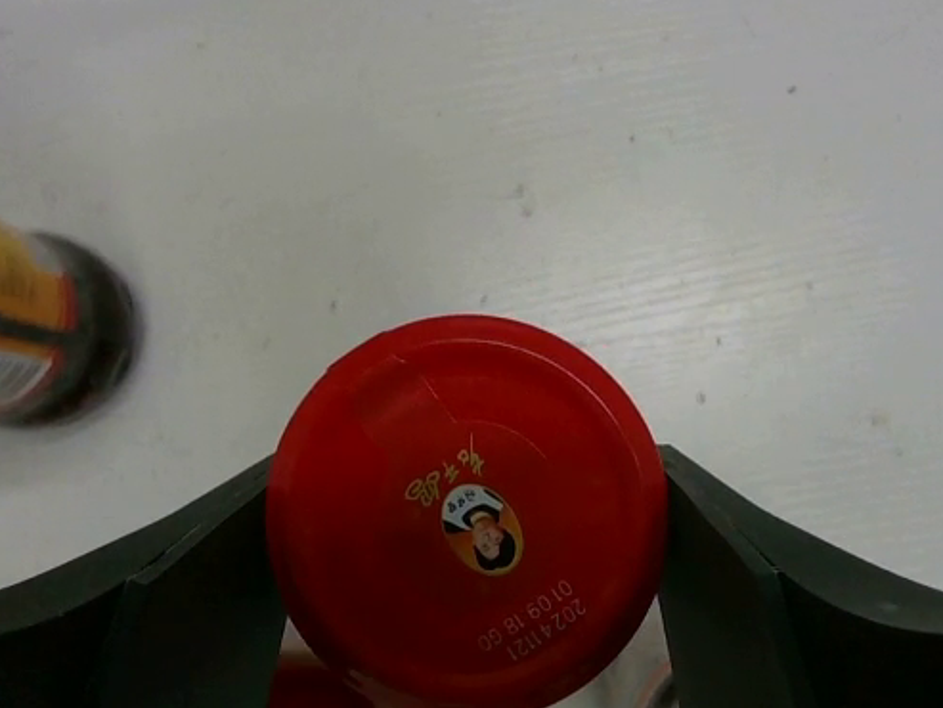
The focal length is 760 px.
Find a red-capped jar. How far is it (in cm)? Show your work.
Pixel: (467, 496)
Endpoints: (268, 518), (664, 518)
Size in the image = 664 - 268 = 396 px
Actual size: about 6.3 cm
Distance from the camera = focal length * actual size / size in the image = 760 * 6.3 / 396 = 12.1 cm
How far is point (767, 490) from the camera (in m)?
0.256
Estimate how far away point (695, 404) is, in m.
0.259
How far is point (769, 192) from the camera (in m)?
0.268
